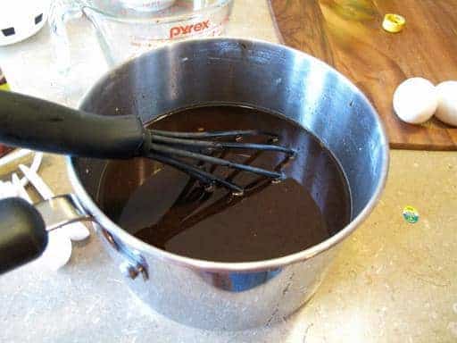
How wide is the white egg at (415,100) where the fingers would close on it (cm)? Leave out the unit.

3.9

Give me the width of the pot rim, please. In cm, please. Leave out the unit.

16.3

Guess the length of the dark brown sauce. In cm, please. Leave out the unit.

17.9

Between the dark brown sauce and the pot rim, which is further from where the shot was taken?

dark brown sauce

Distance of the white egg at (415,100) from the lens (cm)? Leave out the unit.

56.3

